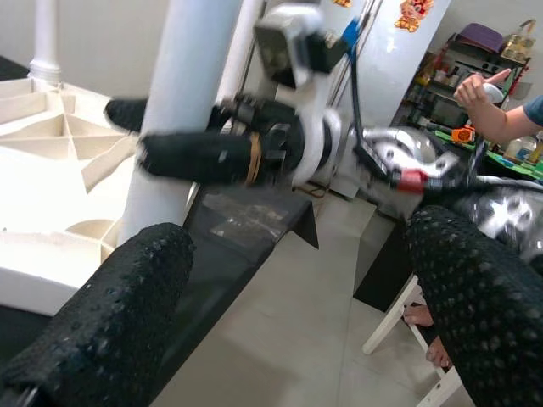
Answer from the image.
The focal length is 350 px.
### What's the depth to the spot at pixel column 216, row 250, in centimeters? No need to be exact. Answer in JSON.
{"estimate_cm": 44}

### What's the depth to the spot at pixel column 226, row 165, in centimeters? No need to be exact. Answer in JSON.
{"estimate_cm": 19}

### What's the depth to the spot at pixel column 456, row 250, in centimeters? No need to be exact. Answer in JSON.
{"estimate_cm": 8}

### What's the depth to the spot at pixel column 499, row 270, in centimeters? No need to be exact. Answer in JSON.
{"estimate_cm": 7}

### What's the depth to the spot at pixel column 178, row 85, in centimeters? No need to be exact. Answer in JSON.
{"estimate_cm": 20}

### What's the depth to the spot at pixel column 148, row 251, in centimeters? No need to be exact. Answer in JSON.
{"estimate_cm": 8}

